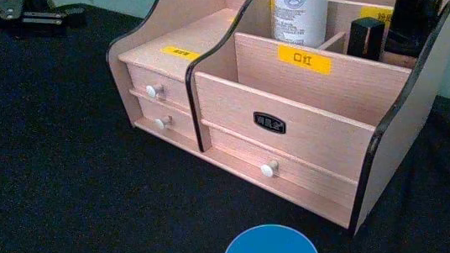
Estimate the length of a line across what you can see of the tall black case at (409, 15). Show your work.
Real span ≈ 3.0 cm
Edge pixels: (393, 11), (436, 23)
Span in pixels = √((436 − 393)² + (23 − 11)²) = 45 px
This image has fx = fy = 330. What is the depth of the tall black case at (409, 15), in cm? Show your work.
Depth = focal length × real span / span in pixels = 330 × 3.0 / 45 = 22.0 cm
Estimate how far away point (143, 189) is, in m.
0.311
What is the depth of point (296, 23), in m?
0.266
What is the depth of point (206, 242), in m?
0.263
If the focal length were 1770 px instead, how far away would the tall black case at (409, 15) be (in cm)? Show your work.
Depth = focal length × real span / span in pixels = 1770 × 3.0 / 45 = 118.0 cm
